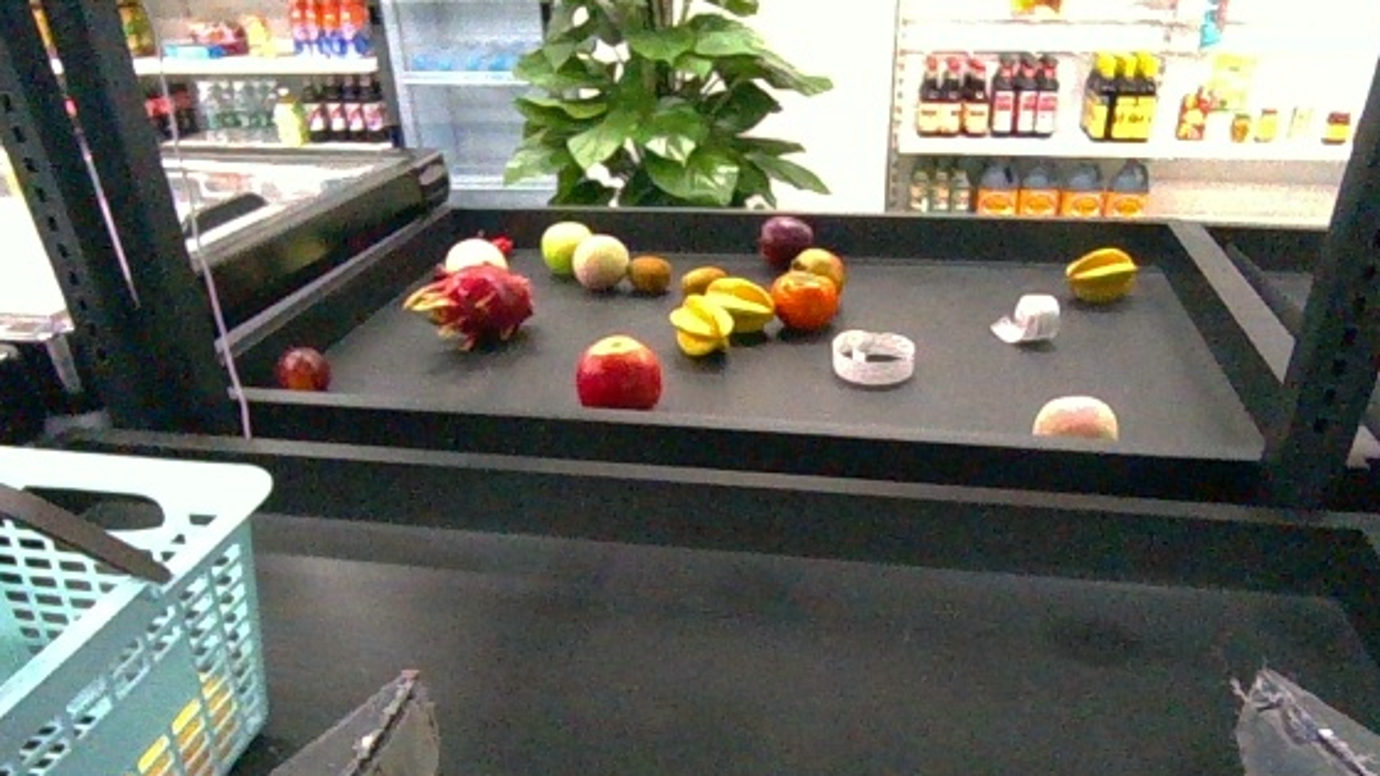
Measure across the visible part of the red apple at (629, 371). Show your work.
Real span ≈ 9.1 cm
Endpoints: (577, 371), (661, 371)
Span in pixels = 661 - 577 = 84 px
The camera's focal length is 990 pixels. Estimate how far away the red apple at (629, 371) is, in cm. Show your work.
Depth = focal length * real span / span in pixels = 990 * 9.1 / 84 = 107.2 cm
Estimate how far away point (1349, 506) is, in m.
0.860
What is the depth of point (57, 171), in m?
0.826
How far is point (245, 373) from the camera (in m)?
1.081
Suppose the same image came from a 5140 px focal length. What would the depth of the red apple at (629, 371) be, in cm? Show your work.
Depth = focal length * real span / span in pixels = 5140 * 9.1 / 84 = 556.8 cm
